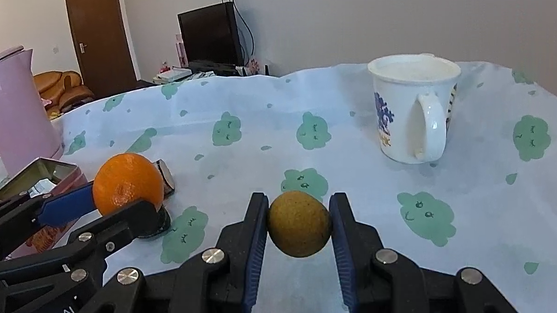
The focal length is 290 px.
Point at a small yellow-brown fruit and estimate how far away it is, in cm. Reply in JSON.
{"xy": [299, 224], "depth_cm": 10.3}
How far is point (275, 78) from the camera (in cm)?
42.5
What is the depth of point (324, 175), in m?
0.284
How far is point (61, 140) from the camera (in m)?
0.440
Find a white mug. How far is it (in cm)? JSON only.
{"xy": [415, 87], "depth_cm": 23.8}
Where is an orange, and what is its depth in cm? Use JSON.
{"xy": [129, 177], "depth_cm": 13.8}
